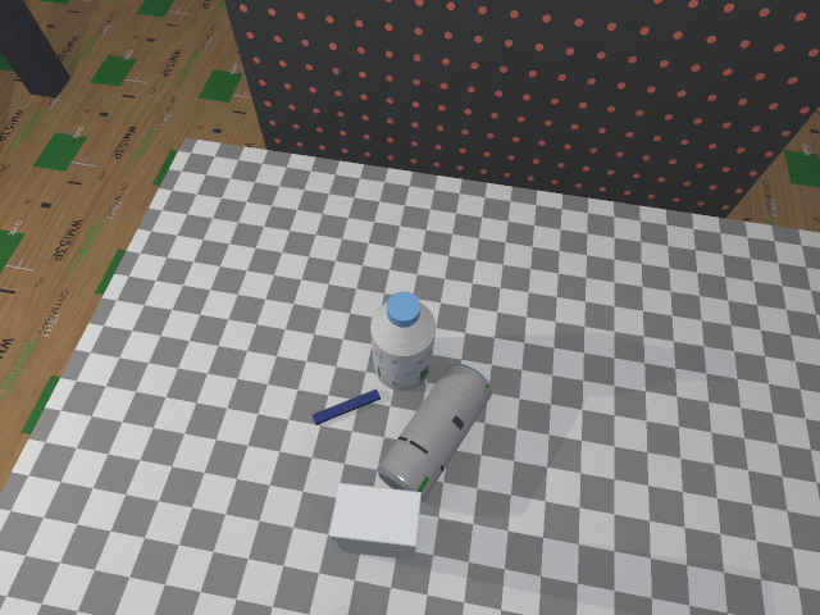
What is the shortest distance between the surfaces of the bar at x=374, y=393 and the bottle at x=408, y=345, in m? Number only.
0.01

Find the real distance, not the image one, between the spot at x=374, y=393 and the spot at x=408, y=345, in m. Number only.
0.10

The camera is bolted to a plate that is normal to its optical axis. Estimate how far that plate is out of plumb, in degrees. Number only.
61

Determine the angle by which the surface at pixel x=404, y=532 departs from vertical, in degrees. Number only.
90

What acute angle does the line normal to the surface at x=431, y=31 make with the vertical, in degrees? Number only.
90

